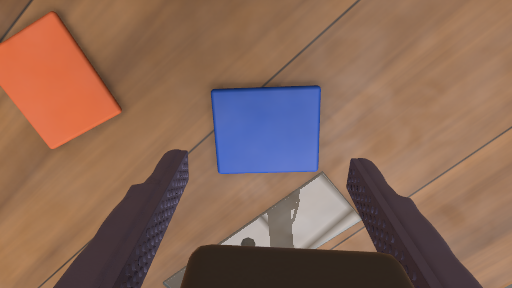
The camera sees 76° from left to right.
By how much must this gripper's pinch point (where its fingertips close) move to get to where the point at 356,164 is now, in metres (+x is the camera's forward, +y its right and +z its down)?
(-0.011, 0.042, -0.003)

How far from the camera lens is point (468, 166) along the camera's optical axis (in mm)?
229

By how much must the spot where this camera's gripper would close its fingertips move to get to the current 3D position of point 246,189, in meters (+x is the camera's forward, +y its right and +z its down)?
(0.071, -0.013, 0.020)

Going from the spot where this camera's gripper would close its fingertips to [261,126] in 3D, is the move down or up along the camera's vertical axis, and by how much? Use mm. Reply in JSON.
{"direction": "up", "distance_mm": 24}

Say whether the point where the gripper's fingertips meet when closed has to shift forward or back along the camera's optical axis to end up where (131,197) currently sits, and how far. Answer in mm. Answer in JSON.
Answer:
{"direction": "back", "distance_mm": 48}

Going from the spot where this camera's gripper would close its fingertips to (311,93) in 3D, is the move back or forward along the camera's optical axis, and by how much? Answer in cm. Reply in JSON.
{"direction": "forward", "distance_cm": 3.9}

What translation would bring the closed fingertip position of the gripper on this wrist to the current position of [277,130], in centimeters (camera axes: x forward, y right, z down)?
(4.9, 0.8, -2.2)

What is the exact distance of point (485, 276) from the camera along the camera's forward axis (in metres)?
0.26

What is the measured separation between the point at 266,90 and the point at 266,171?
0.185ft

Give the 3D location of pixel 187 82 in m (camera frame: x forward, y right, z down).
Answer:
(0.212, -0.044, -0.039)

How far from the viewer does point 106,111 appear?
8.45 inches

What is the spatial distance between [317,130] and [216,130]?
66 millimetres

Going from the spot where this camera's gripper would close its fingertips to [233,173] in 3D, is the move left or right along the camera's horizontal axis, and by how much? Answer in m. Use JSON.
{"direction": "left", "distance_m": 0.022}

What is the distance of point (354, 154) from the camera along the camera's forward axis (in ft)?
0.75

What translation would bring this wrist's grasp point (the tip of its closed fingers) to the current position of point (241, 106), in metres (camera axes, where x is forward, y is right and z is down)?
(0.043, -0.016, -0.037)

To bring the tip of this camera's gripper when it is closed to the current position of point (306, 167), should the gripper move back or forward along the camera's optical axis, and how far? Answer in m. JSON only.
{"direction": "forward", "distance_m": 0.058}

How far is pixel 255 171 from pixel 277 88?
0.06 metres

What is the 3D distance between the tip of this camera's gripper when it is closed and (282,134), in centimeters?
5.4

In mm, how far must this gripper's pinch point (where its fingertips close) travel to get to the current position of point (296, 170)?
63

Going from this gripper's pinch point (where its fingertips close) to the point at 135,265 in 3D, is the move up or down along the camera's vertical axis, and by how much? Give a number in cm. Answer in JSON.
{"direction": "down", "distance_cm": 2.2}
